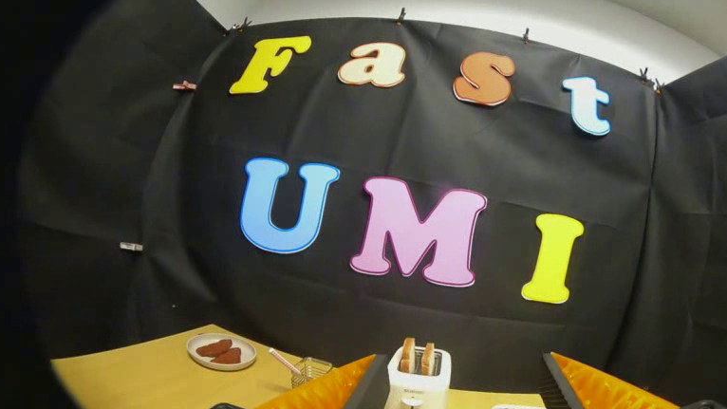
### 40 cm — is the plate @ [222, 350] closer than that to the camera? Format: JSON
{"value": false}

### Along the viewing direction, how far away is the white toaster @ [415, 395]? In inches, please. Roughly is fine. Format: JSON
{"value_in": 17}

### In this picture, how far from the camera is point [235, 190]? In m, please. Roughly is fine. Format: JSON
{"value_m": 0.98}

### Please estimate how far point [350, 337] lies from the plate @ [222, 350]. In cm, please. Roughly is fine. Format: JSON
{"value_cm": 39}

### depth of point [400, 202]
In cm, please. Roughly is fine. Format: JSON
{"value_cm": 84}

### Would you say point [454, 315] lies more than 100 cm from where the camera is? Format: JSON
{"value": false}

